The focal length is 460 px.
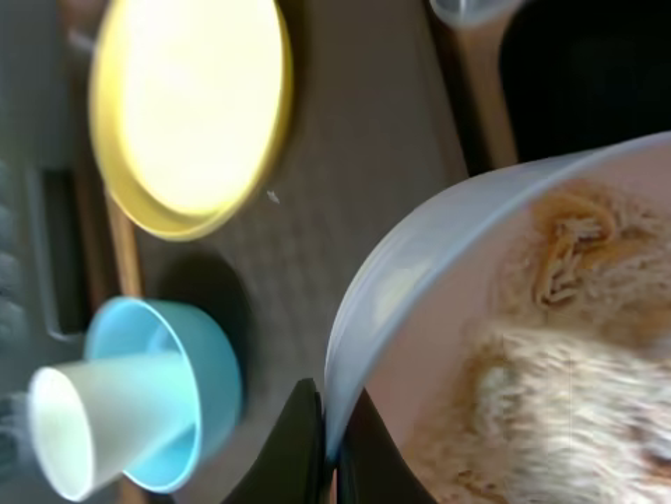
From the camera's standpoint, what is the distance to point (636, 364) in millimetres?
130

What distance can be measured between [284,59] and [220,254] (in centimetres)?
12.7

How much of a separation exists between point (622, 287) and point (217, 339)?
224mm

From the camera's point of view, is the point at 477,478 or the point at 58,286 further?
the point at 58,286

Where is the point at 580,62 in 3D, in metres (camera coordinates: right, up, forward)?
(0.094, 0.072, 0.175)

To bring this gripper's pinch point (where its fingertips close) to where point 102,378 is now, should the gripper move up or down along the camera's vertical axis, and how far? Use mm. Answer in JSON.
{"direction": "down", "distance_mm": 38}

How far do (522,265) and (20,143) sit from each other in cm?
40.5

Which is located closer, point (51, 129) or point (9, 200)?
point (9, 200)

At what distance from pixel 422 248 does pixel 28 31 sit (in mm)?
449

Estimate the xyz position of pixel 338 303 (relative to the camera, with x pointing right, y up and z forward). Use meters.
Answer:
(0.002, -0.027, 0.242)

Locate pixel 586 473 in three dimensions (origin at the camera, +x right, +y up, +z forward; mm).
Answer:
(70, -62, 129)

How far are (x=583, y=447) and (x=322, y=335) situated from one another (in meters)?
0.143

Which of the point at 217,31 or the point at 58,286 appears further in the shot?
the point at 58,286

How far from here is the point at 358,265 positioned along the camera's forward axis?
0.234 m

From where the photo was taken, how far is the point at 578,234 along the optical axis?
123mm

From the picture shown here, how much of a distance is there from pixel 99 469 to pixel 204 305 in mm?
111

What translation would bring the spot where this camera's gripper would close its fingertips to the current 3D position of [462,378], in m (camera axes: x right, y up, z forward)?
(0.041, -0.003, 0.040)

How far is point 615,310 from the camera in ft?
0.427

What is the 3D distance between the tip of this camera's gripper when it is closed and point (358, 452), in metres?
0.032

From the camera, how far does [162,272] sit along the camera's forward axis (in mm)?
326

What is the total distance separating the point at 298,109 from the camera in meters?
0.252

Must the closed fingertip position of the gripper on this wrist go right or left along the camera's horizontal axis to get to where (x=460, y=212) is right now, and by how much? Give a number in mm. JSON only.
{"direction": "right", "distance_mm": 28}

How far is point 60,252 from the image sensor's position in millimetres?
382

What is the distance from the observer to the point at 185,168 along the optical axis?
0.997 feet

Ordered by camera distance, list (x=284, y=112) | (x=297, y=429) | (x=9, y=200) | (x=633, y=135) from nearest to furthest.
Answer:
(x=297, y=429)
(x=633, y=135)
(x=284, y=112)
(x=9, y=200)

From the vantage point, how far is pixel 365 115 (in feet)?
0.751

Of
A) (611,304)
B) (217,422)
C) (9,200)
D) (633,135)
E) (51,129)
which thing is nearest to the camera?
(611,304)
